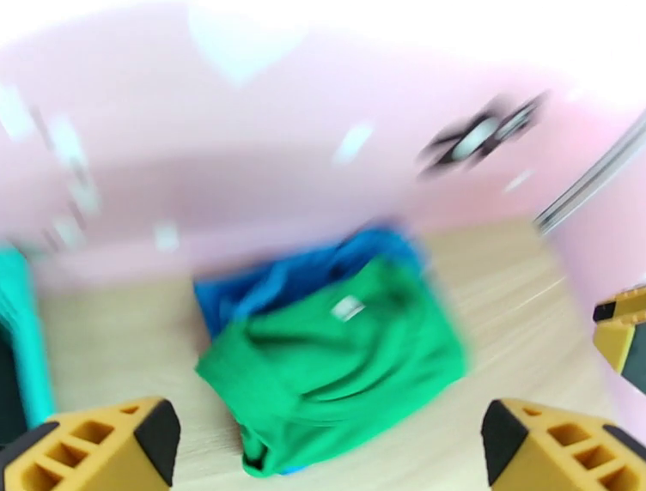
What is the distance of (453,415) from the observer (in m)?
0.365

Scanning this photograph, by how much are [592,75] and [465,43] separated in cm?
21.7

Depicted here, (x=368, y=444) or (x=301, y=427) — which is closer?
(x=301, y=427)

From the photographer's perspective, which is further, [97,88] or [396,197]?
[396,197]

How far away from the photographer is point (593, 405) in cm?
43.8

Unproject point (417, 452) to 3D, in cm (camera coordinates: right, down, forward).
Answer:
(10.2, 22.4, 33.1)

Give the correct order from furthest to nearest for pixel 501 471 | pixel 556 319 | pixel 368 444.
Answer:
pixel 556 319 → pixel 368 444 → pixel 501 471

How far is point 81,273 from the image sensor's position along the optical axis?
11.20 inches

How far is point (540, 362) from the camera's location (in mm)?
447

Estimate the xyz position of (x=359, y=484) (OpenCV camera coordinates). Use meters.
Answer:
(0.036, 0.237, 0.297)

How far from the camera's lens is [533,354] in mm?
449

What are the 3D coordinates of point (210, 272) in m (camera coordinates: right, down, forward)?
(-0.119, 0.028, 0.369)

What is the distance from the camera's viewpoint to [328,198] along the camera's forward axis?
1.094 feet

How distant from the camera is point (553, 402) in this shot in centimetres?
41.8

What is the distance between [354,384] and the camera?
0.954ft

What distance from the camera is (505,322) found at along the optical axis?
1.513ft

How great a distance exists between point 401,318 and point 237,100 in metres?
0.238

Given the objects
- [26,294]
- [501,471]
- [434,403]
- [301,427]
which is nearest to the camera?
[501,471]

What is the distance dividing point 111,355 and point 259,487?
186 mm

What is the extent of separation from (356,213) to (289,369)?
0.178 metres

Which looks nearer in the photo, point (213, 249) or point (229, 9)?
point (229, 9)

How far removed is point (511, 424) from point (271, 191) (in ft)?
0.840

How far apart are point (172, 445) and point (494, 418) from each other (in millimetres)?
93
